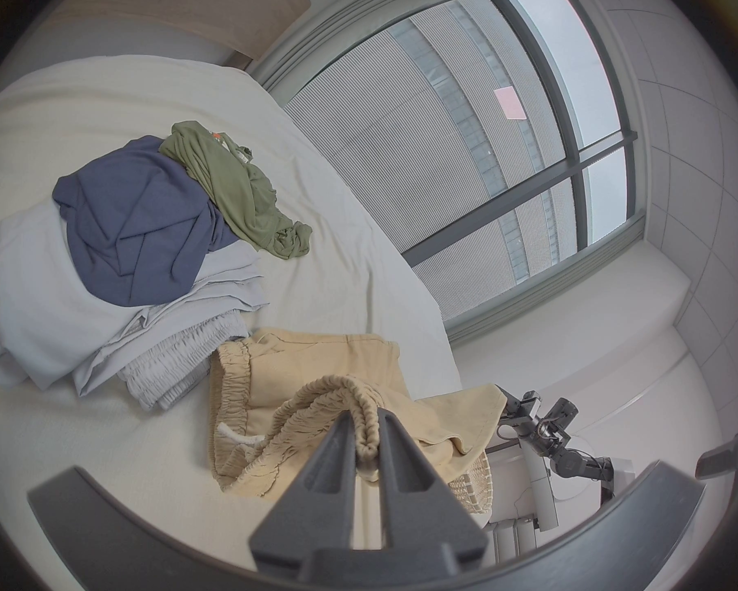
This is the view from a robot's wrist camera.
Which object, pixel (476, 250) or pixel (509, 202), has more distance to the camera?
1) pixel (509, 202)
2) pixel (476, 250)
2) pixel (476, 250)
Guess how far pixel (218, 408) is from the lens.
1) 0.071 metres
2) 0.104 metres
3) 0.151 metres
3) 0.151 metres
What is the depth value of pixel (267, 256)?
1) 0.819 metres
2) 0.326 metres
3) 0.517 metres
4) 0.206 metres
2) 0.326 metres
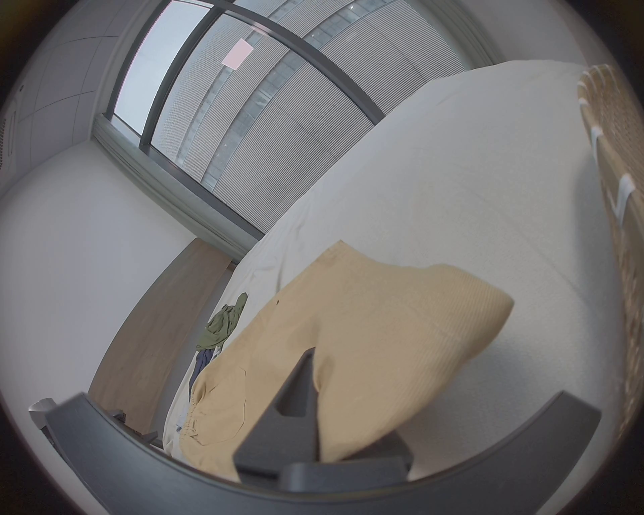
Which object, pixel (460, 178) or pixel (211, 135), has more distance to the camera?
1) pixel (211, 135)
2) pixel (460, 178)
1) pixel (211, 135)
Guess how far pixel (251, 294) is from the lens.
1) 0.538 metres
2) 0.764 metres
1) 0.538 metres
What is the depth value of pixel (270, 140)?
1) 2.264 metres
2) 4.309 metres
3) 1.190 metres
3) 1.190 metres
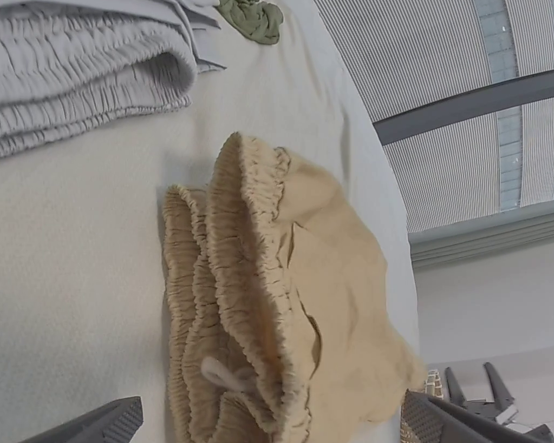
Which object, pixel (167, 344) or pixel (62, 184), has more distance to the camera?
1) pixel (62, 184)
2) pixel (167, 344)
2) pixel (167, 344)
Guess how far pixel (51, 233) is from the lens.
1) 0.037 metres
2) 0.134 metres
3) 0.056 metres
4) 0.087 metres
4) 0.087 metres
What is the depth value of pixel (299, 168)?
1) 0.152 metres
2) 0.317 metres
1) 0.152 metres
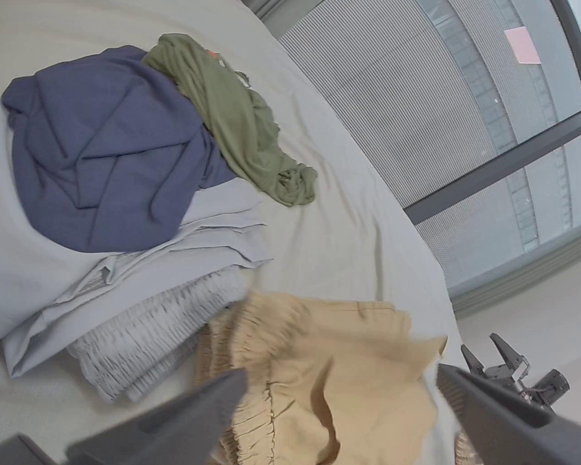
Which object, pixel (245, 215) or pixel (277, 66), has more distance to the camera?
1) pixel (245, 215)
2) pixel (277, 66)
2) pixel (277, 66)
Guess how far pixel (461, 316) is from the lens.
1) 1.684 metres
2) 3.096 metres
1) 1.684 metres
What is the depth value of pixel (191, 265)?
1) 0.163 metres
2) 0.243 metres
1) 0.163 metres
